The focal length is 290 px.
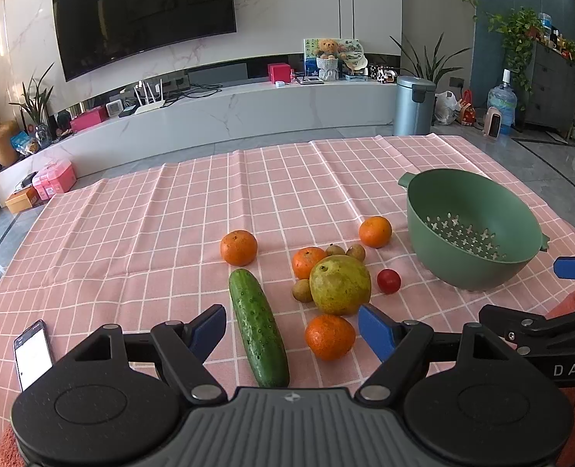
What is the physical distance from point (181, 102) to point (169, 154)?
1.089 ft

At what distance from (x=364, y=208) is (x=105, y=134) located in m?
1.73

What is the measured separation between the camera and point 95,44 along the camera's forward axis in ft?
3.93

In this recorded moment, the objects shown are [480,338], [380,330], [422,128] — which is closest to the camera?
[480,338]

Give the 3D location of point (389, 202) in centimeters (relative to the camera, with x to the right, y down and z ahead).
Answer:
(16.4, -5.0, 44.3)

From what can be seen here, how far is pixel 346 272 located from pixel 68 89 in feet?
7.28

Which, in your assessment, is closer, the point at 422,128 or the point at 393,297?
the point at 393,297

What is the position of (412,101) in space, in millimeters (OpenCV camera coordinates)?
(706, -755, 1406)

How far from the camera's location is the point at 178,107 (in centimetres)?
149.4

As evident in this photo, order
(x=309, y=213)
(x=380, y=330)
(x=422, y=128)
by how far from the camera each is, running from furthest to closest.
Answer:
(x=422, y=128) → (x=309, y=213) → (x=380, y=330)

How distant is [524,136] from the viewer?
183.0 cm

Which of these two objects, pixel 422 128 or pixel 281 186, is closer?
pixel 281 186

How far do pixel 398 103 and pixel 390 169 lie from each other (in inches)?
49.53

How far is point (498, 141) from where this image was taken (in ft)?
5.48

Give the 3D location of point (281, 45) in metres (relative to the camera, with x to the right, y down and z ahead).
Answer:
(-0.041, -1.221, 1.582)

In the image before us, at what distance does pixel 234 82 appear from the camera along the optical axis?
5.679 ft

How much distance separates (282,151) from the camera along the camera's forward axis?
23.87 inches

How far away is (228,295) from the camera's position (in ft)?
1.06

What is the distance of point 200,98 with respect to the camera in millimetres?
1508

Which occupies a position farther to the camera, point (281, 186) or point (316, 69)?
point (316, 69)

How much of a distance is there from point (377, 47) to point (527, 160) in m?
1.35

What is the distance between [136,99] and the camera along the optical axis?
5.172 feet

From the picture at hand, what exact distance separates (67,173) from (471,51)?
3.21 metres
